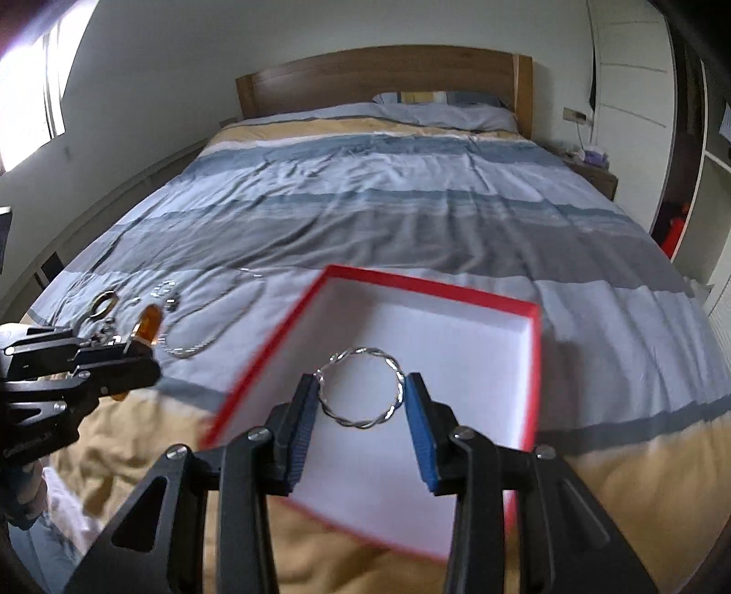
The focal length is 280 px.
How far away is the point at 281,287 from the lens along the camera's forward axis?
330 millimetres

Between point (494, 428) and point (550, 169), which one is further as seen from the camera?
point (550, 169)

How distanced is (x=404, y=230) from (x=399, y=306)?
155mm

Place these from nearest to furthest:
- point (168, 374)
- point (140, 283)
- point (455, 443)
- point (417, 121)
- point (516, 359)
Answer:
point (455, 443) → point (516, 359) → point (168, 374) → point (140, 283) → point (417, 121)

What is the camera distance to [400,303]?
0.275 meters

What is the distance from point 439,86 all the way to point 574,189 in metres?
1.178

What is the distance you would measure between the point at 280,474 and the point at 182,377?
0.802 feet

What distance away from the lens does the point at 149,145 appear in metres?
1.200

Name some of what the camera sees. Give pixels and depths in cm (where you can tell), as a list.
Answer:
- red box (529, 329): 23.0 cm
- twisted silver bangle (361, 393)

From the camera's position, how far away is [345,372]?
23.6 centimetres

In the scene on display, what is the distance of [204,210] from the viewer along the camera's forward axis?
0.577 meters

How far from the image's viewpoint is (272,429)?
0.263 feet

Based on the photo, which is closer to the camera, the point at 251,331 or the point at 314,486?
the point at 314,486

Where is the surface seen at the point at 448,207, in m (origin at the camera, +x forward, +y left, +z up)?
(0.433, -0.145, 0.168)

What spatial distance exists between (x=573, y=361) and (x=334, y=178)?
0.599m

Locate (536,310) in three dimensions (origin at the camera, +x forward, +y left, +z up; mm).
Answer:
(222, -160, -2)

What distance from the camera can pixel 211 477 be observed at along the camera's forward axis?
61 mm

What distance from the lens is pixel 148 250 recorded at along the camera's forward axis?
477mm
